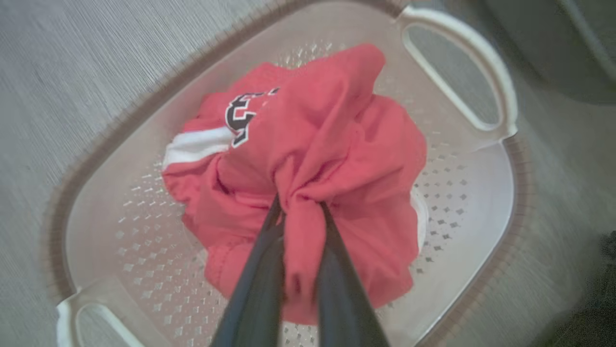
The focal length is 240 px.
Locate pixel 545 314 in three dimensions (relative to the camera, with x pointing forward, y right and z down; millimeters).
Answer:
(316, 348, 214)

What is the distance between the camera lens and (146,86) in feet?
1.011

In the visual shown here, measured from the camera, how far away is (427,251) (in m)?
0.213

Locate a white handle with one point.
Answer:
[486,72]

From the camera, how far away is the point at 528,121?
349mm

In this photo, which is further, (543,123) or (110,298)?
(543,123)

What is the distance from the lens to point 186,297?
8.61 inches

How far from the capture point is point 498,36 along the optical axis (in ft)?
0.941

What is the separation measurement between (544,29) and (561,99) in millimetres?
102

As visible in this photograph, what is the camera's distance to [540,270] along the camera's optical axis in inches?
12.78

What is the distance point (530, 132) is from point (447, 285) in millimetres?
325

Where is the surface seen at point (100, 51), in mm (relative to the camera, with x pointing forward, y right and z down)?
(309, -278, -157)

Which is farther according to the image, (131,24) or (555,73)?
(131,24)

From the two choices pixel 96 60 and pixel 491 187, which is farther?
pixel 96 60

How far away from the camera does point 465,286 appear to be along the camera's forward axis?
166mm

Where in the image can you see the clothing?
(332, 144)

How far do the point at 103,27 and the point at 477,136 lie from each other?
46.3 centimetres

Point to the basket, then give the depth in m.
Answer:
(462,193), 0.200 m

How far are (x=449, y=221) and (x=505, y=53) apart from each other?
9.84 inches

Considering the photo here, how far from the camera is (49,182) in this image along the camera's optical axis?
0.284 m
